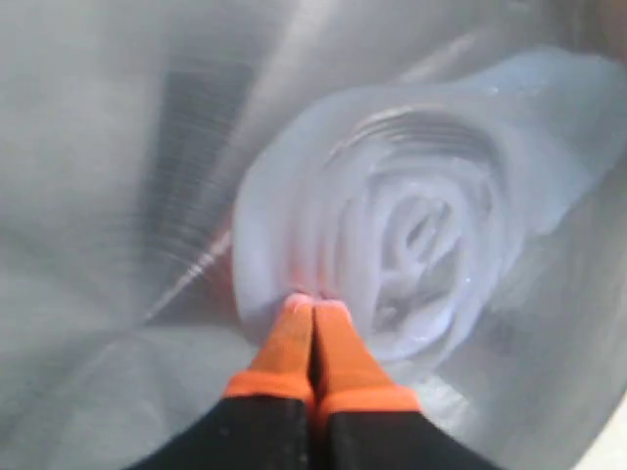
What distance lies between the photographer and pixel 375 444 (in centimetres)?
6.5

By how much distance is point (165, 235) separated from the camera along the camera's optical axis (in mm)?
104

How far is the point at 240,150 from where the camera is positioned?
9.9 centimetres

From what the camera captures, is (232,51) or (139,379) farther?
(139,379)

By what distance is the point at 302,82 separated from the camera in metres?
0.096

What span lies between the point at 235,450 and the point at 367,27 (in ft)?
0.248

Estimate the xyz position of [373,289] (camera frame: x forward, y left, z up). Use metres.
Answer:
(0.118, -0.015, -0.019)

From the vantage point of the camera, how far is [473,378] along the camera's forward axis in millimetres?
132

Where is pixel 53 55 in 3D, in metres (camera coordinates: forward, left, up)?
(0.087, 0.046, 0.028)

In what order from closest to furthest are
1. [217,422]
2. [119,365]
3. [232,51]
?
[217,422] → [232,51] → [119,365]

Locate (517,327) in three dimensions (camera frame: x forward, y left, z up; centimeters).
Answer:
(12.9, -5.5, -3.0)

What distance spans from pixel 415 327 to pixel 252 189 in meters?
0.056

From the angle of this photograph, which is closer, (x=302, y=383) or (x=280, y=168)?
(x=302, y=383)

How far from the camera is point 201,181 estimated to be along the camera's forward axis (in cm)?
10.0

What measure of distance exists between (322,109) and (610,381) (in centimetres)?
11.1

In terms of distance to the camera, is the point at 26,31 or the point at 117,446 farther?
the point at 117,446

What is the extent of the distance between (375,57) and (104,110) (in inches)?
2.11

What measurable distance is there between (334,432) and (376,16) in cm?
7.3

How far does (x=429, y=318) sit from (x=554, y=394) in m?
0.045

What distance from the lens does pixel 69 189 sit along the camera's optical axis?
0.318ft

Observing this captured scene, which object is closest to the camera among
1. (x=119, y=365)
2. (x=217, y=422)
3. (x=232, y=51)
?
(x=217, y=422)

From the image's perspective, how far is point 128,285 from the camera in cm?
10.7

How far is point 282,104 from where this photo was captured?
9.8 cm
